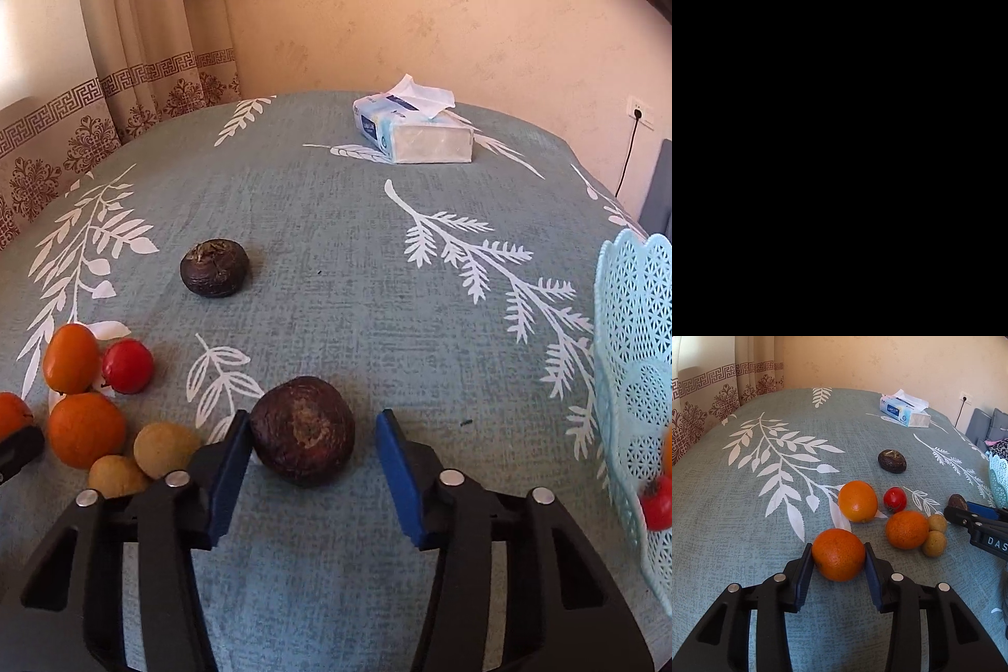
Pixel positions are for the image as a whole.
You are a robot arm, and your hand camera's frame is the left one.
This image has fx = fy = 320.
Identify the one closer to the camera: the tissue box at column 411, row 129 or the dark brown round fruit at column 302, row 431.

dark brown round fruit

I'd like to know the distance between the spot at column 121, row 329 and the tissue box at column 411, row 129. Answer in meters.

0.286

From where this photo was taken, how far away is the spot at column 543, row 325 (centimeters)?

15.4

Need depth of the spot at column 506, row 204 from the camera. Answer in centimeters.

22.7

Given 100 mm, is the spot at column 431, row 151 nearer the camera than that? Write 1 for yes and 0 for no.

0

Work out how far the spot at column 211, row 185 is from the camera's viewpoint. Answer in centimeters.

26.2

